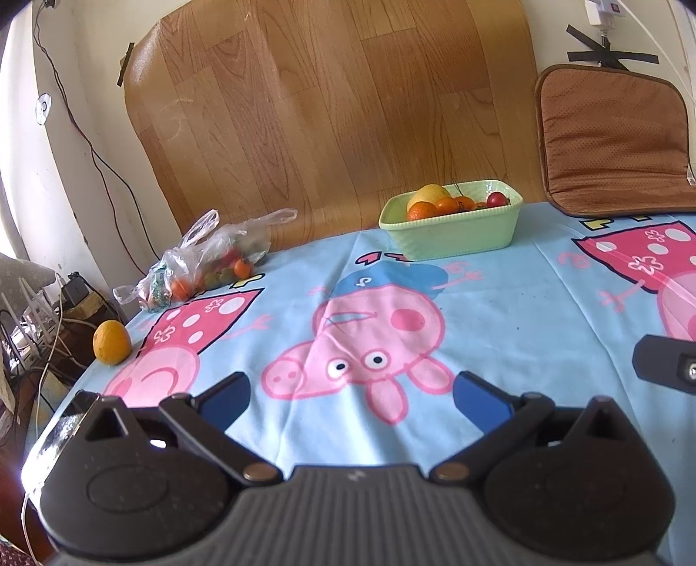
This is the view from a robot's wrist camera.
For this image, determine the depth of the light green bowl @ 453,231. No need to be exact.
Approx. 0.34 m
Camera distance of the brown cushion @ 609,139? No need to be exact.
Approx. 0.38 m
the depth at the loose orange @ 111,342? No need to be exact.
Approx. 0.36 m
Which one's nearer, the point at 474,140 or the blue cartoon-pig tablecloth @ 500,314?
The blue cartoon-pig tablecloth @ 500,314
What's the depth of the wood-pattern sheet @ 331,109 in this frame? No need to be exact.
Approx. 0.47 m
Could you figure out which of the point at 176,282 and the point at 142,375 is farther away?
The point at 176,282
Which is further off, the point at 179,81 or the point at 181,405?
The point at 179,81
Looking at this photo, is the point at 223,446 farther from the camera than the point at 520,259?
No
